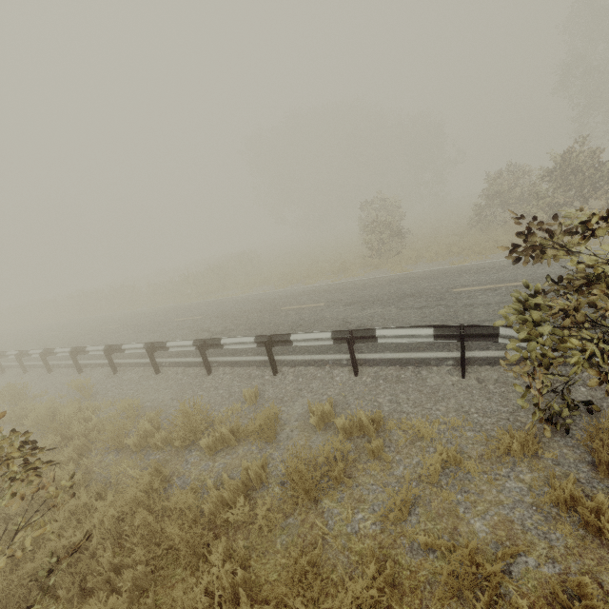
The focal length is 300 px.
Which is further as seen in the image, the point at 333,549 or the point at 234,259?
the point at 234,259

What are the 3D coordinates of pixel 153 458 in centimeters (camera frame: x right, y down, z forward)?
(-261, 266, 527)

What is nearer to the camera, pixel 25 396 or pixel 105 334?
pixel 25 396

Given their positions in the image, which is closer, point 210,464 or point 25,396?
point 210,464

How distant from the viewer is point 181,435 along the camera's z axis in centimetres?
507

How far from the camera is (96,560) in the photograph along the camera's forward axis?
3.48 m

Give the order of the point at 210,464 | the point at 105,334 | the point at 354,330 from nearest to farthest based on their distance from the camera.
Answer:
the point at 210,464
the point at 354,330
the point at 105,334

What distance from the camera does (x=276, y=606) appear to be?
2826 millimetres

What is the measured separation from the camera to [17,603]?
340 cm

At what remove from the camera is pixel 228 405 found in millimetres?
6281

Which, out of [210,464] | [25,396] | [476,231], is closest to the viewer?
[210,464]

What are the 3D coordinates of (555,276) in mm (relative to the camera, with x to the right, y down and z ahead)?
(6584, -737, 7996)

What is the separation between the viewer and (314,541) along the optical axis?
131 inches

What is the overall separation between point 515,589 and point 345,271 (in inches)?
563

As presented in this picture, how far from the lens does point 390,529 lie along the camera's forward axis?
10.5 ft

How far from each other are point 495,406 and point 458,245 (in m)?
12.7

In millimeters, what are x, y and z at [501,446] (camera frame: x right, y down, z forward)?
(2381, 1715, 3672)

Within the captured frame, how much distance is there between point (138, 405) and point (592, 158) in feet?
57.4

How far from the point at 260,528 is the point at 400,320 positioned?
5.58m

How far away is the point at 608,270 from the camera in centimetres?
275
